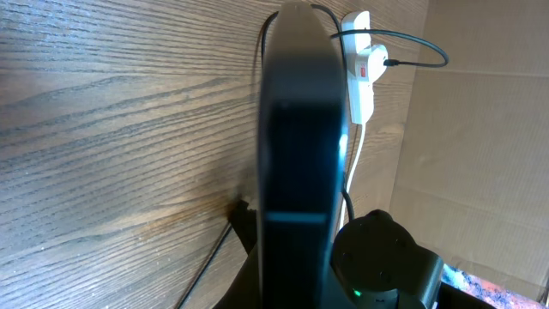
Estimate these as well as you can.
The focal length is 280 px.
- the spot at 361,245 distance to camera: 20.3 centimetres
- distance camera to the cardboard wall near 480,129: 76.9 centimetres
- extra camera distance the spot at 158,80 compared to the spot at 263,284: 17.9 centimetres
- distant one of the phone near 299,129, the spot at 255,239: The spot at 255,239
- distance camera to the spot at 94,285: 23.8 centimetres
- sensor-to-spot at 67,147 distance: 19.9 centimetres
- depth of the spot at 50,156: 19.3 centimetres
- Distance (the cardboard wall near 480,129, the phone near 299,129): 92.3 centimetres
